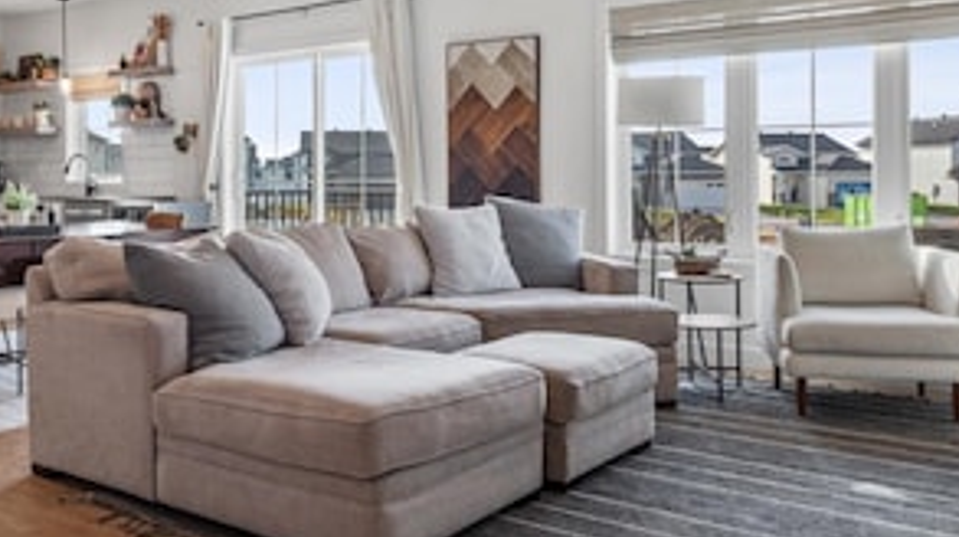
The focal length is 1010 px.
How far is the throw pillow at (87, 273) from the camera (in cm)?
351.4
